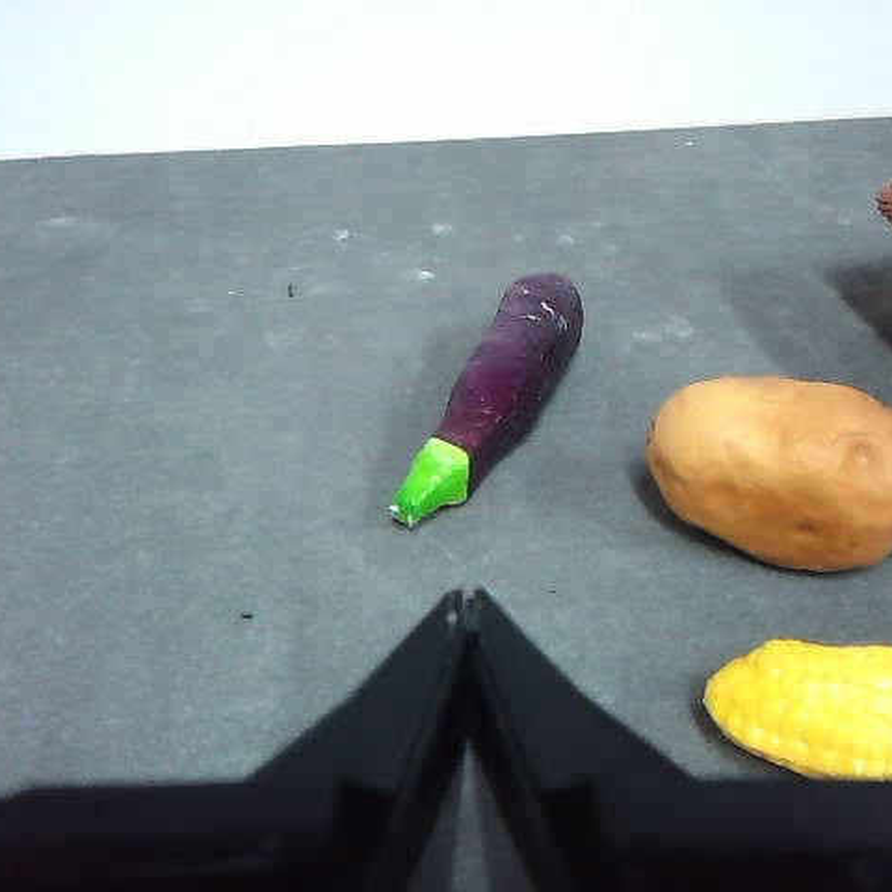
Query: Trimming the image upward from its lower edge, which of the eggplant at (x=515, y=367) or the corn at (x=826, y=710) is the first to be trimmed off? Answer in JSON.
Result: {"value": "the corn"}
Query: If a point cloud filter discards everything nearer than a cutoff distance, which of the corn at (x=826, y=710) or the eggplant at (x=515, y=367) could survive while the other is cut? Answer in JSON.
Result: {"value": "the eggplant"}
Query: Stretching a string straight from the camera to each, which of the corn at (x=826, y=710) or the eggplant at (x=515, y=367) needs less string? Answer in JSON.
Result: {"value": "the corn"}
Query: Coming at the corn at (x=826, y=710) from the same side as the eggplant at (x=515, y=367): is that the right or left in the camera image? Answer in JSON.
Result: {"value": "left"}
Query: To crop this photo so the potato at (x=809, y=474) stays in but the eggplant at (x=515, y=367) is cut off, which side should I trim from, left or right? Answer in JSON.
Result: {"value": "left"}
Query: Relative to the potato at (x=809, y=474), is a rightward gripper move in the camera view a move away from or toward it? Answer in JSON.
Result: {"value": "toward"}
